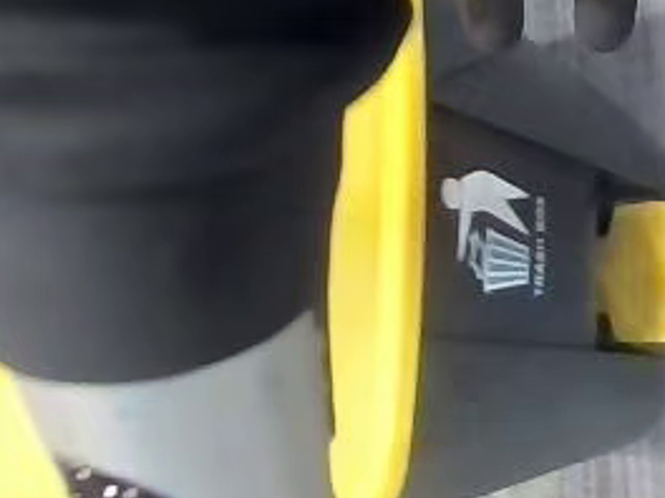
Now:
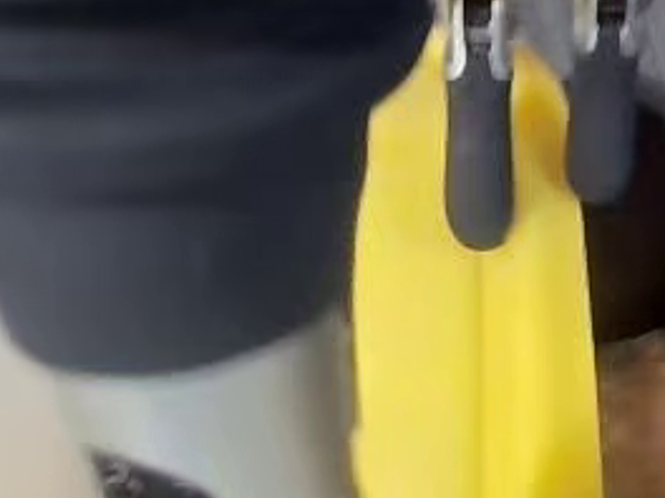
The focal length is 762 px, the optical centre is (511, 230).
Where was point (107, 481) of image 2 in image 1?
on the gripper
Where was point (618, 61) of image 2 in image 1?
moved
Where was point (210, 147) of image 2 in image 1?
on the gripper
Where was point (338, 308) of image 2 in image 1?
on the gripper
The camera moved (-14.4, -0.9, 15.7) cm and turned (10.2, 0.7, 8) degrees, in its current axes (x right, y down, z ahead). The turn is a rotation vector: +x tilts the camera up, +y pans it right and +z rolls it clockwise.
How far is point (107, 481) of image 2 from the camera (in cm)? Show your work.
Match in image 1: it moves with the camera, so can't triangulate
Depth by eye ≈ 7.3 cm
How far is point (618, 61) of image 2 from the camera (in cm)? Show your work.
Match in image 1: it moved, so can't triangulate
Depth by eye ≈ 15.6 cm
